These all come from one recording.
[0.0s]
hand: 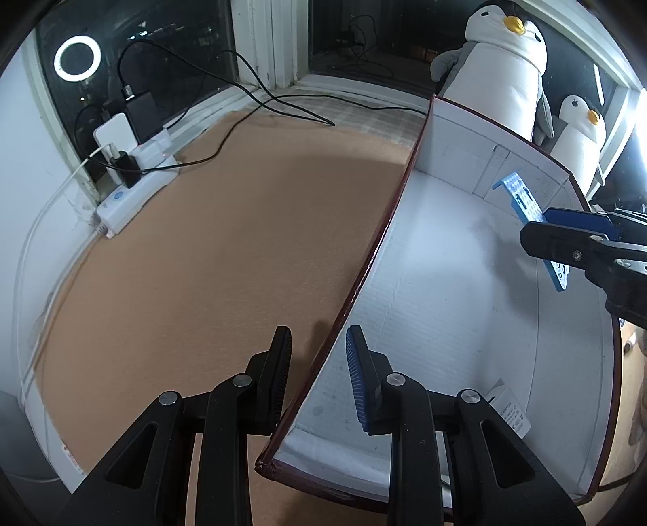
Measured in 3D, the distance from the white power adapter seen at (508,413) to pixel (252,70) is 63.9 cm.
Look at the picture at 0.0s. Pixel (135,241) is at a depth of 21.4 cm.
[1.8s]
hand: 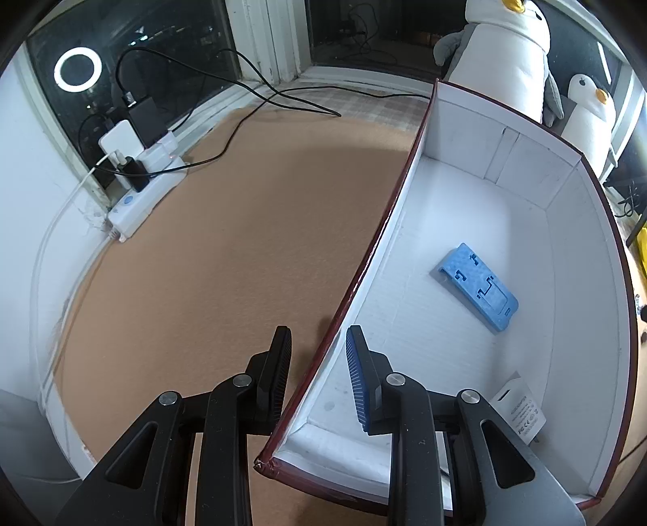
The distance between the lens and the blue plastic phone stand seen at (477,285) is 16.9 cm.
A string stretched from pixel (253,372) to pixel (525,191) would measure 33.1 cm.
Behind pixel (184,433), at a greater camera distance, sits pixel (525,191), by 15.3 cm.
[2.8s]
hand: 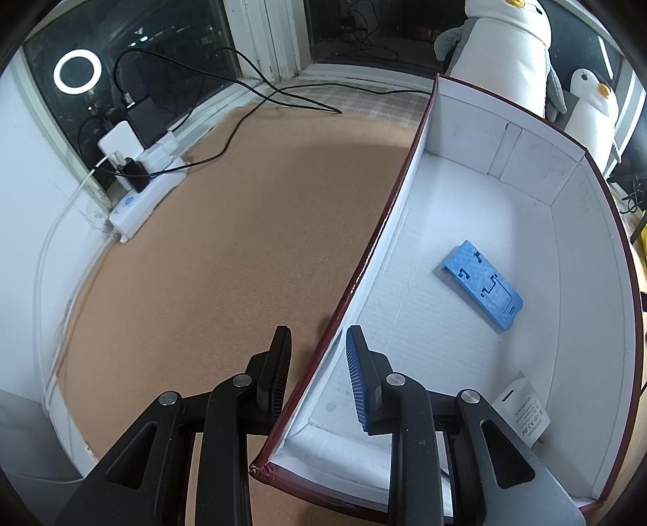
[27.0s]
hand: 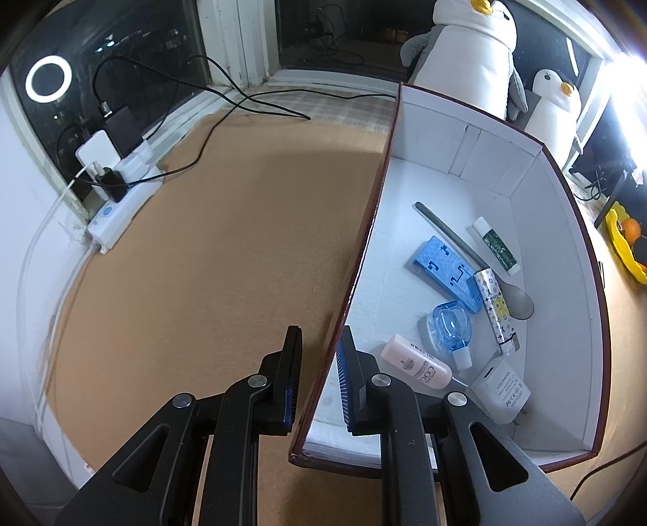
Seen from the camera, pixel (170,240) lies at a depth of 22.4 cm.
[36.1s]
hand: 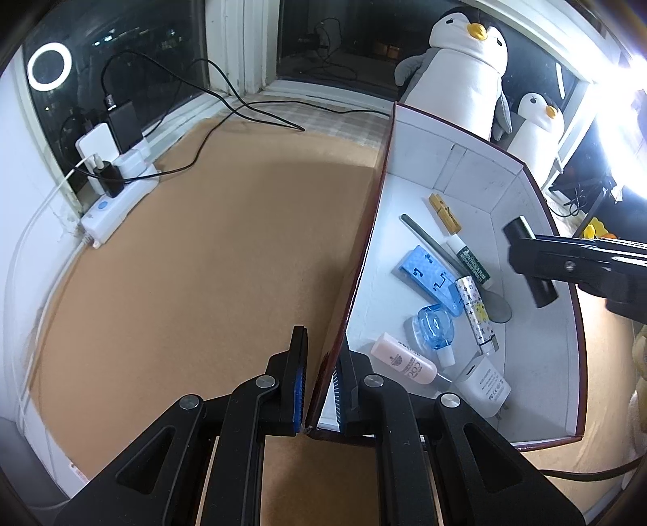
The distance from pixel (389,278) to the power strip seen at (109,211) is 31.9 cm.
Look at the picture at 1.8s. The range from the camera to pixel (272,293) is 18.9 cm.
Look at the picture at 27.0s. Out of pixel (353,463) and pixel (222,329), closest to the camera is pixel (353,463).
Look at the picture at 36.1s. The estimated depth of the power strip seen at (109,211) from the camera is 20.7 cm.
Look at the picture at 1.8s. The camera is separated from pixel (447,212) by 21.4 cm.
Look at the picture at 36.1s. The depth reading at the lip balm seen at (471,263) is 22.8 cm.
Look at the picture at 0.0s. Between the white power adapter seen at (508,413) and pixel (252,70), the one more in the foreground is the white power adapter seen at (508,413).
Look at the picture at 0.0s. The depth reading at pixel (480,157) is 21.4 cm.
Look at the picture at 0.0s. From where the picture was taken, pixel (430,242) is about 21.5 cm away.
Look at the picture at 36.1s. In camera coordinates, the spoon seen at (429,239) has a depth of 25.0 cm.
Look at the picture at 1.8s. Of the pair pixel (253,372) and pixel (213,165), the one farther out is pixel (213,165).
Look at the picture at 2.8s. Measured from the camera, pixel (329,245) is 20.3 cm away.
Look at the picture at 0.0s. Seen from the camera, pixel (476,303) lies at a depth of 18.4 cm.
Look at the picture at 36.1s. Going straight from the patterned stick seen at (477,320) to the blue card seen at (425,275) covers 6.8 cm.
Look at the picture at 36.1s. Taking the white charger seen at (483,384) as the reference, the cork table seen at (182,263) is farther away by 5.8 cm.
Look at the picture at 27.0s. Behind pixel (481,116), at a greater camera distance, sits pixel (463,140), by 3.7 cm.
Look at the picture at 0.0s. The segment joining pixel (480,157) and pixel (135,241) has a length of 39.2 cm.
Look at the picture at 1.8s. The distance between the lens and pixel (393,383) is 7.4 cm.
